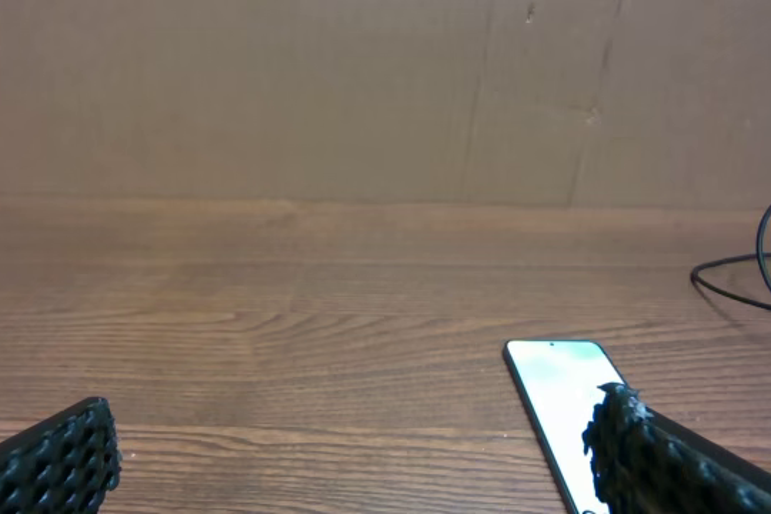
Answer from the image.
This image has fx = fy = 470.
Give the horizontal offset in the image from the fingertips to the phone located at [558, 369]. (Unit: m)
right: 0.160 m
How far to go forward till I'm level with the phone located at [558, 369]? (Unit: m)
0.197 m
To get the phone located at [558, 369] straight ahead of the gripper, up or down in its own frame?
down
